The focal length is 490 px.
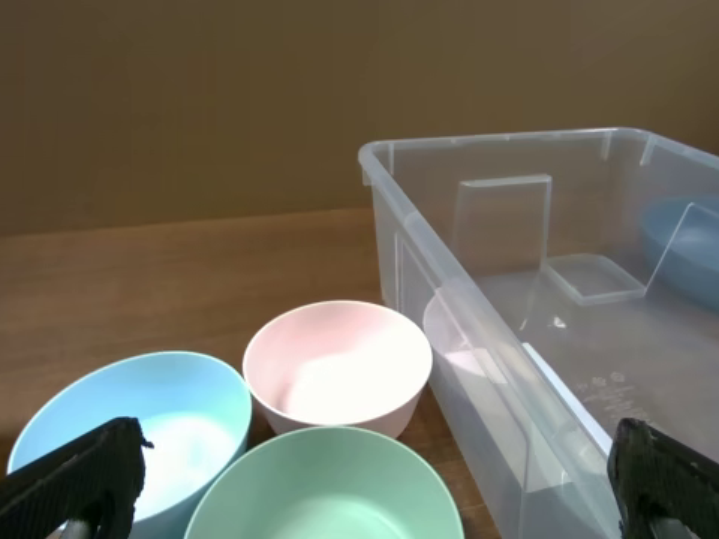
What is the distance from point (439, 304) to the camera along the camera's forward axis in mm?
270

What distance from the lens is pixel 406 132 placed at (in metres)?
0.59

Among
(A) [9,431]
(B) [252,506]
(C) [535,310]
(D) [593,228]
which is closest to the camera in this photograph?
(B) [252,506]

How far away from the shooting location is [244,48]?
1.688 feet

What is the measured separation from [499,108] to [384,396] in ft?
1.37

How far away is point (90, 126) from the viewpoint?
1.732ft

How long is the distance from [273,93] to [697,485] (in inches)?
21.45

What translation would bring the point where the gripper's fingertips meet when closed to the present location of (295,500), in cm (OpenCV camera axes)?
(-3.7, 8.9, 16.3)

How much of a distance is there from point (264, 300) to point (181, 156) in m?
0.22

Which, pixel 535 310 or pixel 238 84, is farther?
pixel 238 84

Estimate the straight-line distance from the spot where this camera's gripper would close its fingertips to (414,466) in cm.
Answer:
15.8

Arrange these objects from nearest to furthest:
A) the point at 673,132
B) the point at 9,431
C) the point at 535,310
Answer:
the point at 9,431, the point at 535,310, the point at 673,132

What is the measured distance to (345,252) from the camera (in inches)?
20.63

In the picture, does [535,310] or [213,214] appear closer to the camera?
[535,310]

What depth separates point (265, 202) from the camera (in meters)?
0.60

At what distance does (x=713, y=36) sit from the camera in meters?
0.59

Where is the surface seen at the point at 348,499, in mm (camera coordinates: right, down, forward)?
(-6, 124, 261)

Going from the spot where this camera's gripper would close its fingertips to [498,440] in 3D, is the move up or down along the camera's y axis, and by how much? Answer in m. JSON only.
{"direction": "down", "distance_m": 0.048}

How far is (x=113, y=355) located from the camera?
38.8cm

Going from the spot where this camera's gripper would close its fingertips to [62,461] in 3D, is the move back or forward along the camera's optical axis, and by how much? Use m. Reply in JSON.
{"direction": "back", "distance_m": 0.020}

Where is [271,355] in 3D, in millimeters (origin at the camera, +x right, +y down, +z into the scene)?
(-59, 59, 334)

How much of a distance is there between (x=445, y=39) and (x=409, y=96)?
7.2 cm

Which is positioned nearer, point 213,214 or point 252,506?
point 252,506

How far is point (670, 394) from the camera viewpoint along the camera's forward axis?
0.33m

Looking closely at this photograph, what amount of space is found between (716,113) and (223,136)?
0.66m

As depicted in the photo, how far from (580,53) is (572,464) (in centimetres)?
58.0

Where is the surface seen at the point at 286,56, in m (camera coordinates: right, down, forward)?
(-0.078, -0.229, 0.525)
